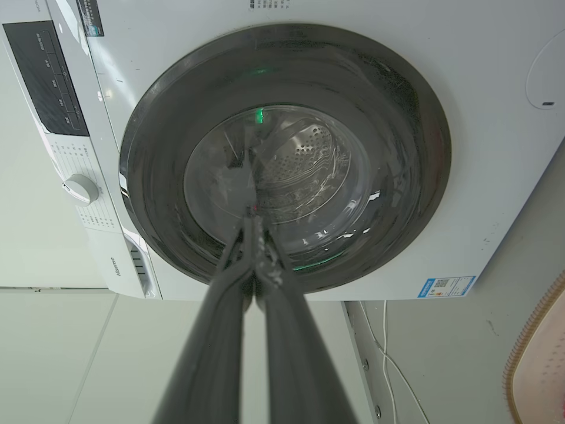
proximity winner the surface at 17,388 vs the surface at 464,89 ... the surface at 464,89
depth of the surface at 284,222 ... 577 millimeters
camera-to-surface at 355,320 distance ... 1472 millimeters
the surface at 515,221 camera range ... 619 millimeters
